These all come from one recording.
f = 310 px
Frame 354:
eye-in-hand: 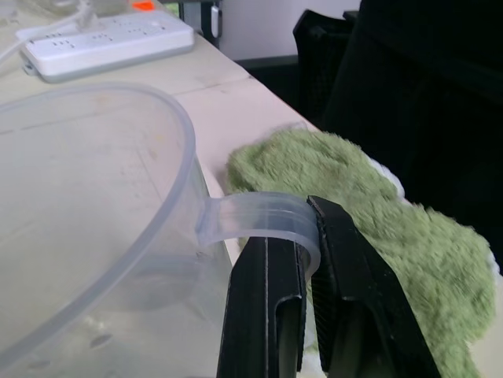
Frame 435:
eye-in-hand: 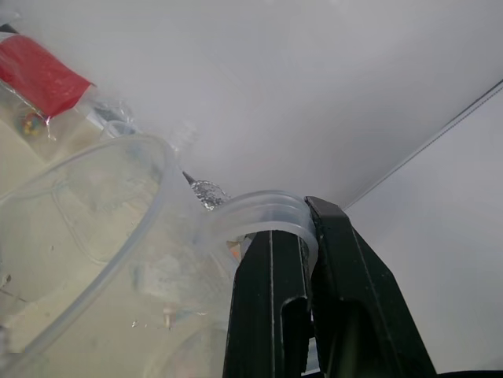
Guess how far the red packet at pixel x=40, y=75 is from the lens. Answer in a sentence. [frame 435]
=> Its depth is about 45.2 cm.
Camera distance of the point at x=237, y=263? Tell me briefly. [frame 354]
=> Roughly 6.6 cm.
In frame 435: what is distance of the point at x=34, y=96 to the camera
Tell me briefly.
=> Estimated at 42.3 cm.
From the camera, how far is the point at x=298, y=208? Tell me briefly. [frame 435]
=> Depth: 7.9 cm.
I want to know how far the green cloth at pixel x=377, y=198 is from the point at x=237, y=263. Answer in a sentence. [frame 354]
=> I'd say 13.9 cm.
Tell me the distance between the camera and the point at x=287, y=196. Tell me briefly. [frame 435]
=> Maybe 8.3 cm.
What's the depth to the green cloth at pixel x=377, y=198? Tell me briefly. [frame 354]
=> 18.1 cm from the camera.
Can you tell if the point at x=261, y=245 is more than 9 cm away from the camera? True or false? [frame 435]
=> false
